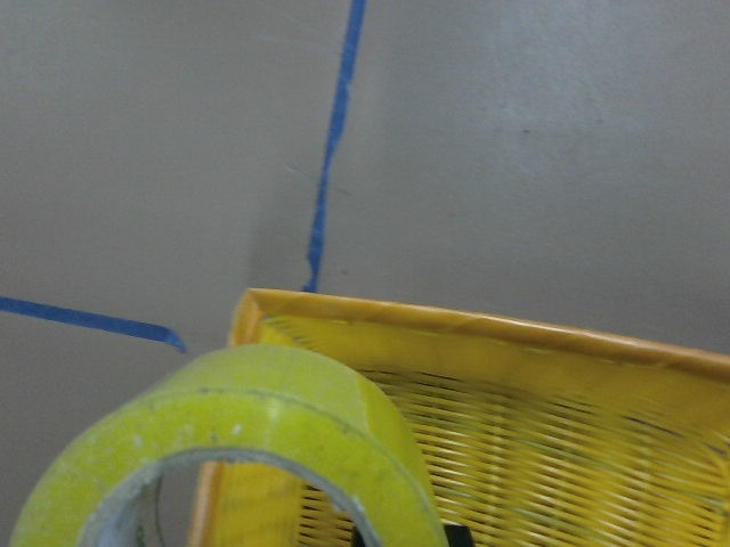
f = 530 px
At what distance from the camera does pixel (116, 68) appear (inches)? 14.8 inches, roughly.
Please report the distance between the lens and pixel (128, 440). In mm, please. Roughly 107 millimetres.
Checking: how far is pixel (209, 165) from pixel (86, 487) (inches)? Best guess: 10.8 inches.
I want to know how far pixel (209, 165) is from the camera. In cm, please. 35.3 centimetres.
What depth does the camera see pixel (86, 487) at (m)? 0.108 metres, roughly.
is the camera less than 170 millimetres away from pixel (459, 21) no
